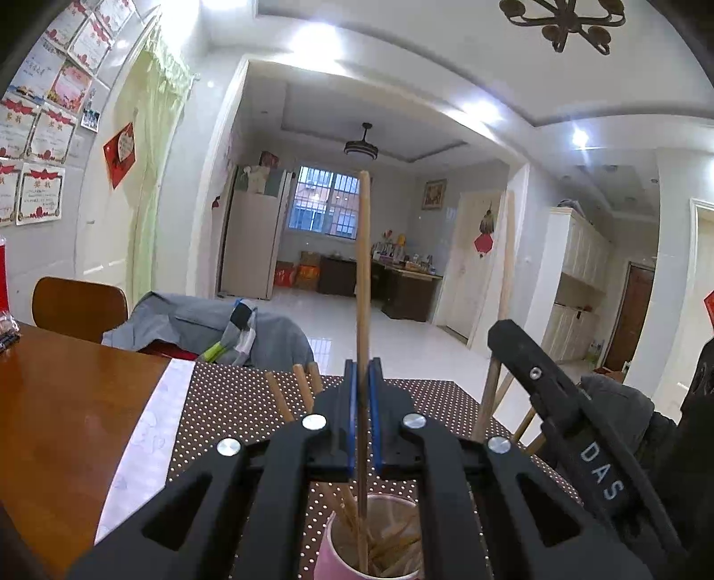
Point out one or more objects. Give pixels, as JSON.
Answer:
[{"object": "pink cup", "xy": [339, 549]}]

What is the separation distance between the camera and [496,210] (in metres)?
3.114

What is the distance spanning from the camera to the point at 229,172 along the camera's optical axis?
2.586 meters

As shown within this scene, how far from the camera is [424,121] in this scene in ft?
7.488

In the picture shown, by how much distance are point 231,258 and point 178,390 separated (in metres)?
3.264

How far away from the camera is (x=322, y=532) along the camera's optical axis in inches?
8.03

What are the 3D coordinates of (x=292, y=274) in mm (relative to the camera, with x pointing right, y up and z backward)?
(-1129, 394, -4515)

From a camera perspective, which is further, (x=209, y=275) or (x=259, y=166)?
(x=259, y=166)

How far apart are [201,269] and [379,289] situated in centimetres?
305.2

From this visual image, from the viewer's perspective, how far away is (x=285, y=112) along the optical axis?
3.067 m

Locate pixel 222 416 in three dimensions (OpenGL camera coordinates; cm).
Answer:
(-20.4, -17.6, -34.5)

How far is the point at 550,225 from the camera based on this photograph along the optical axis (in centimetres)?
264.0

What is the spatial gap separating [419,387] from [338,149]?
453.8cm

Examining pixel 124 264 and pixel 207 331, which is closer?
pixel 207 331

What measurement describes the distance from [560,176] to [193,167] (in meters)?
3.975

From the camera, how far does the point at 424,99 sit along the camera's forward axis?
1.958m

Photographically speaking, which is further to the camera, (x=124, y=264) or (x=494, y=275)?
(x=494, y=275)

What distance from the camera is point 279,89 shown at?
2.313m
